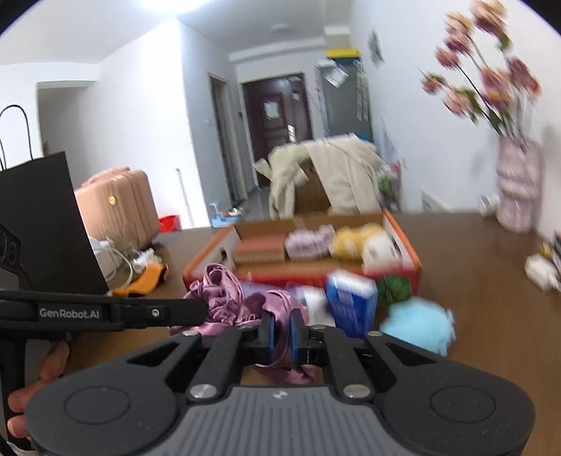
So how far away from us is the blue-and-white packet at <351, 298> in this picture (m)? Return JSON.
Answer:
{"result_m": 0.265}
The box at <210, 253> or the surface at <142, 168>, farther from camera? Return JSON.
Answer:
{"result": "surface at <142, 168>"}
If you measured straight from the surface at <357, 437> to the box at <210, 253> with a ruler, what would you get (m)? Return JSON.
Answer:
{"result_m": 0.416}
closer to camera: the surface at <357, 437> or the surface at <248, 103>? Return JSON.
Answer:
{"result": "surface at <357, 437>"}
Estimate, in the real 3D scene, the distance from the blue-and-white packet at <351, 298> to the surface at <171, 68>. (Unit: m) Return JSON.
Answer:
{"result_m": 3.015}
